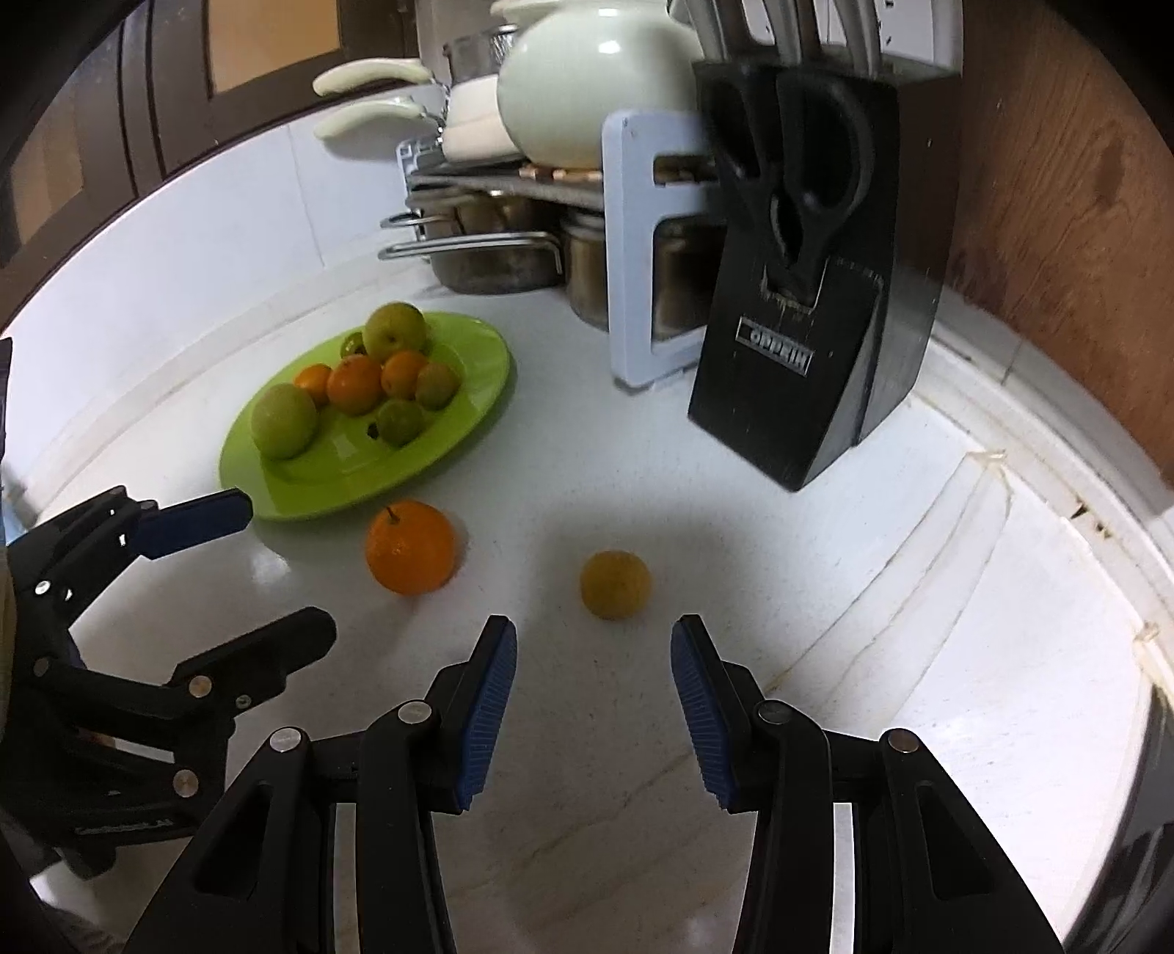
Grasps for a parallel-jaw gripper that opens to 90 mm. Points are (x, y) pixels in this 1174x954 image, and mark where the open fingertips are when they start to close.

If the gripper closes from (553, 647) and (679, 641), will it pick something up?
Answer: No

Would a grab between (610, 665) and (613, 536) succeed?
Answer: Yes

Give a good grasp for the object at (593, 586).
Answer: [[557, 595], [675, 595]]

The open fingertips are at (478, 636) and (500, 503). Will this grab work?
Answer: No

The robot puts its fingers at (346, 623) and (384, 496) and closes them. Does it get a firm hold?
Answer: No

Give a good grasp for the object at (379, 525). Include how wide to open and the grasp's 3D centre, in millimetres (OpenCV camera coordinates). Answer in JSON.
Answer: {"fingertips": [[362, 598], [476, 526]], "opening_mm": 63, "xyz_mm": [-79, 26, 192]}

